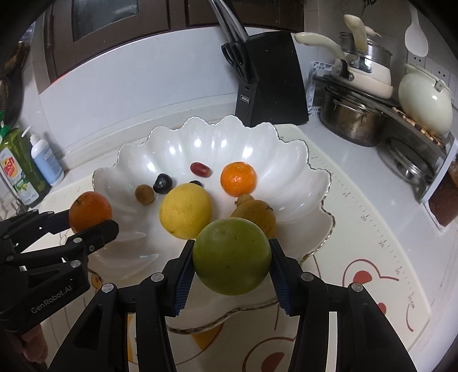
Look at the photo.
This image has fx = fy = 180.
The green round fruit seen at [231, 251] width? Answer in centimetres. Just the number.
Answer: 4.4
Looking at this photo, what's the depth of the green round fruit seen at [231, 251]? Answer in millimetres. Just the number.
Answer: 86
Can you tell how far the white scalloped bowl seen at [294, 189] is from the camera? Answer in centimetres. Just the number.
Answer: 20.0
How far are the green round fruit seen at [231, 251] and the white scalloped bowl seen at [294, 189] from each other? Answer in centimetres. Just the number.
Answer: 14.1
